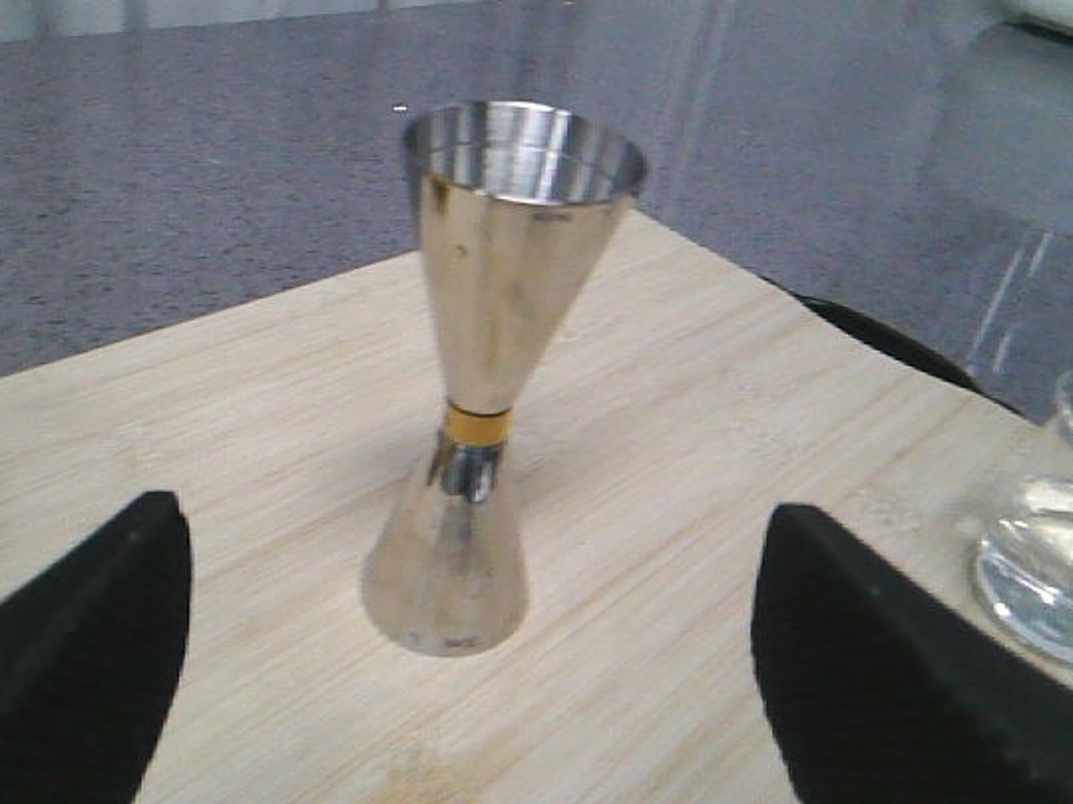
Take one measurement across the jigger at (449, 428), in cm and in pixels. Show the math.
Physical size ≈ 12.3 cm
Endpoints: (392, 638), (538, 104)
Apparent size = √((538 − 392)² + (638 − 104)²) = 554 px
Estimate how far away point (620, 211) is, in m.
0.176
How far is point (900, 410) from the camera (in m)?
0.328
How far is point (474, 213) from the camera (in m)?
0.167
